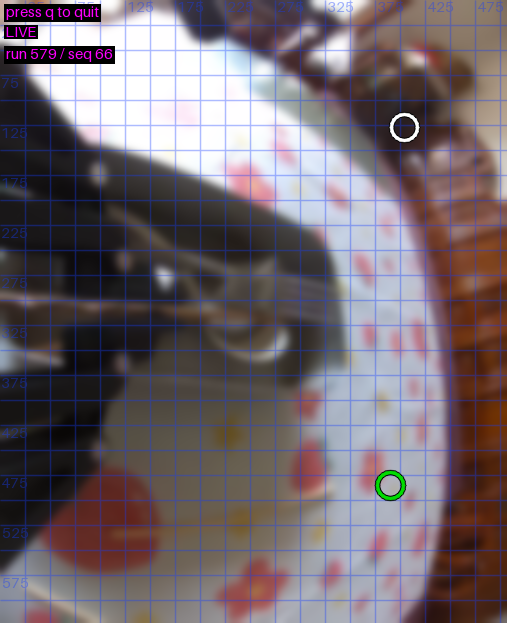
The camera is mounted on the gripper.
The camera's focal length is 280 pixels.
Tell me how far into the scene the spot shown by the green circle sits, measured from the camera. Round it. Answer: 27 cm
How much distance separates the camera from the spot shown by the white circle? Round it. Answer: 137 cm
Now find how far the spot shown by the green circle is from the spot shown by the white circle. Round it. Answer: 203 cm
